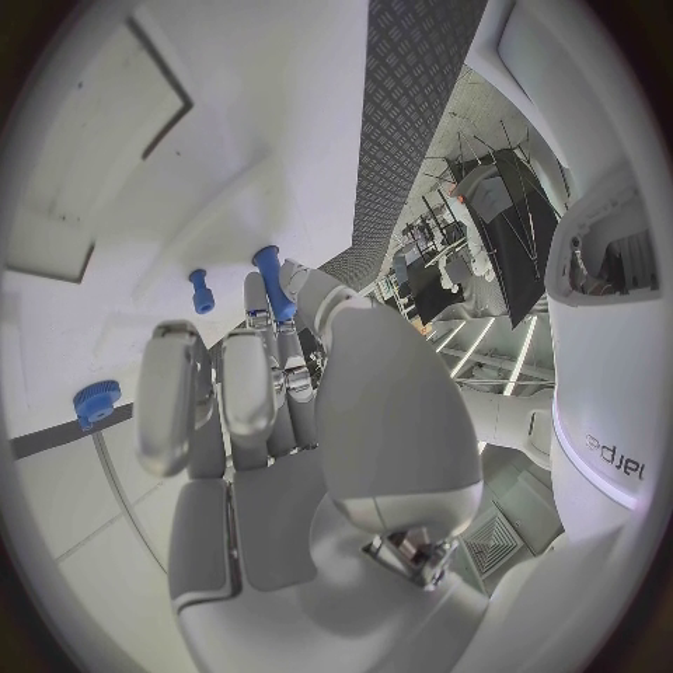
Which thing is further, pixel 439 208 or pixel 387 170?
pixel 439 208

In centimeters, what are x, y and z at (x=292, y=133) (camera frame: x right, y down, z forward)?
(-1.8, -7.5, 6.8)

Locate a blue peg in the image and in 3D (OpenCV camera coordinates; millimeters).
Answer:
(274, 285), at (-39, -28, 128)

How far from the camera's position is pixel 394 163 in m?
0.127

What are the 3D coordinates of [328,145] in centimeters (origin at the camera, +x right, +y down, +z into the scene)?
(-0.1, -8.5, 8.4)

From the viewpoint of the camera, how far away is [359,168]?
0.116 meters

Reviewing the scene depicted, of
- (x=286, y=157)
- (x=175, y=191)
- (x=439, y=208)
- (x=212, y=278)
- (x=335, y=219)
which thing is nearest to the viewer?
(x=175, y=191)

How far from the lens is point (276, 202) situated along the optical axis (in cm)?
10.1

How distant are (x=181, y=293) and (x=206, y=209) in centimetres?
6.1

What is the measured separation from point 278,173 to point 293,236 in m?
0.060

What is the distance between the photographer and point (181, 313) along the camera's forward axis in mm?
124

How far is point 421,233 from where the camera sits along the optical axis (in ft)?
8.033

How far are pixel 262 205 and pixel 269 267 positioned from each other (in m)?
0.037

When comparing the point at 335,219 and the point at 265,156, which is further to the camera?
the point at 335,219

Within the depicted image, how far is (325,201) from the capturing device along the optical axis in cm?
12.9

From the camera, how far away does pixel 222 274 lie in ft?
0.403

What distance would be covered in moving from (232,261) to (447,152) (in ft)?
6.690

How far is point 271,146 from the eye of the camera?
0.068 meters

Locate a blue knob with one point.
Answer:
(94,404)
